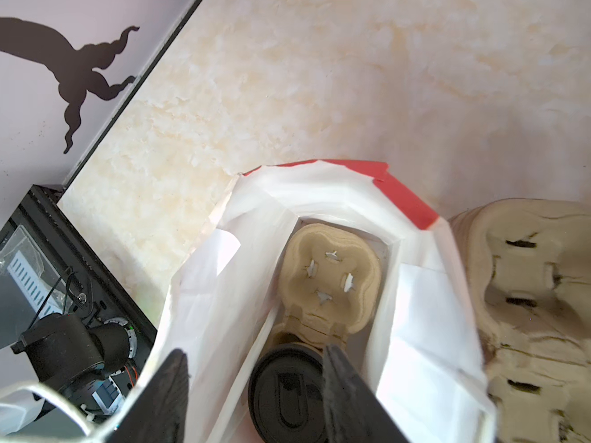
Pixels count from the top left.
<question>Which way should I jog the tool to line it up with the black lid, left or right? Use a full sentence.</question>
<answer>To grasp the black lid, the jaws have to slide right.</answer>
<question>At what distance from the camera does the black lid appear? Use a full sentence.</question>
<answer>Looking through the camera, the black lid is about 11.0 inches away.</answer>
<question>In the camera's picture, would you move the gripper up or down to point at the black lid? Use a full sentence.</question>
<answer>Judging by the wrist camera, the tool tip reaches alignment with the black lid by moving down.</answer>
